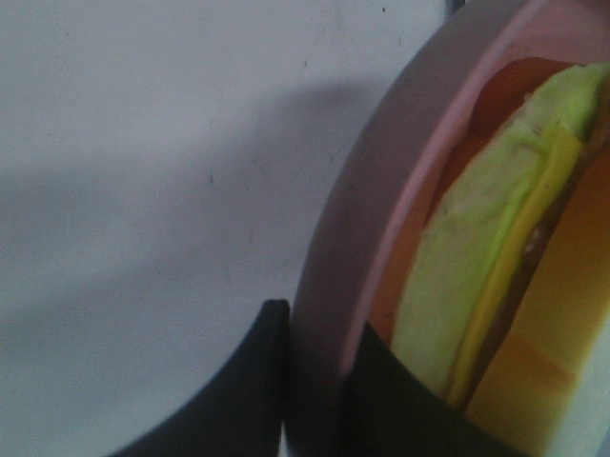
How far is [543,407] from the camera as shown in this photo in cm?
10.8

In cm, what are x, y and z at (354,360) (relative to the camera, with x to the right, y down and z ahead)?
(0.9, 2.7, 8.6)

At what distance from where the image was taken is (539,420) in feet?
0.354

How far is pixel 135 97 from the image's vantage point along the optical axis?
0.216 meters

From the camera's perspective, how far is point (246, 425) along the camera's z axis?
6.7cm

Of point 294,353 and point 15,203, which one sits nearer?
point 294,353

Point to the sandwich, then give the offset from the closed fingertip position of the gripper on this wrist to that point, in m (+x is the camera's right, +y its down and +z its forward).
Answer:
(477, 287), offset (0.042, -0.012, -0.004)

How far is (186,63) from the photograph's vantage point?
22.6 centimetres

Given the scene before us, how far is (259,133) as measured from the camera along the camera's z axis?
0.260 m

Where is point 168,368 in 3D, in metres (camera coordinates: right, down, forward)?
(-0.074, 0.086, 0.259)

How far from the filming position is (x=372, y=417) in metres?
0.069

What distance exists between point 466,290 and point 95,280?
0.175 m

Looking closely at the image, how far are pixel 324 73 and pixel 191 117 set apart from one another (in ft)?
0.283

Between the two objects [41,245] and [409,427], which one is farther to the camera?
[41,245]

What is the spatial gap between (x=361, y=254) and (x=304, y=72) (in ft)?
0.675

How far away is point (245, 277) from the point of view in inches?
10.89

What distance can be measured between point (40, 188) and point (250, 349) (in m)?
0.154

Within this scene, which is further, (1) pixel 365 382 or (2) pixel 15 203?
(2) pixel 15 203
